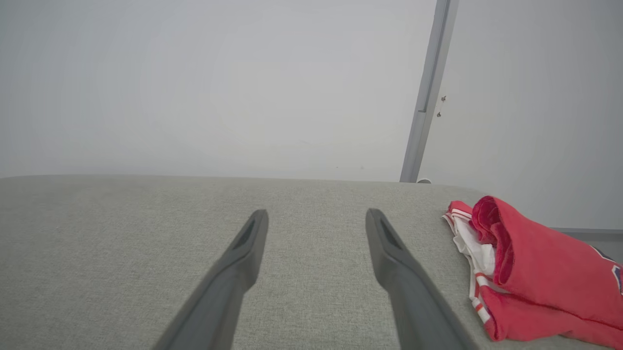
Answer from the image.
| depth reading for the garment at 540,272 | 23 centimetres |
| true distance the garment at 540,272 to the spot at pixel 128,19 | 77 centimetres |
| dist the spot at pixel 404,180 to the spot at pixel 520,299 | 44 centimetres |
| the spot at pixel 406,157 depth (from camera) | 63 centimetres |
| the spot at pixel 128,19 z distance from camera | 47 centimetres |
| the spot at pixel 533,278 vs the spot at pixel 483,88 nearer | The spot at pixel 533,278 |
| the spot at pixel 520,299 distance from lens | 22 centimetres |
| range delta the spot at pixel 404,180 minus the spot at pixel 302,111 | 9 centimetres |
